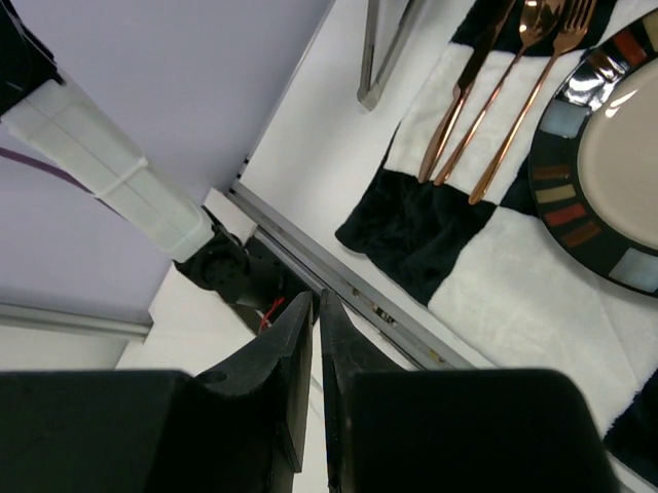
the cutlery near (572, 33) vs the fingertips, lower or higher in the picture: higher
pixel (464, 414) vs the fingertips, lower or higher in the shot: lower
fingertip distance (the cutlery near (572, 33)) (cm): 36.2
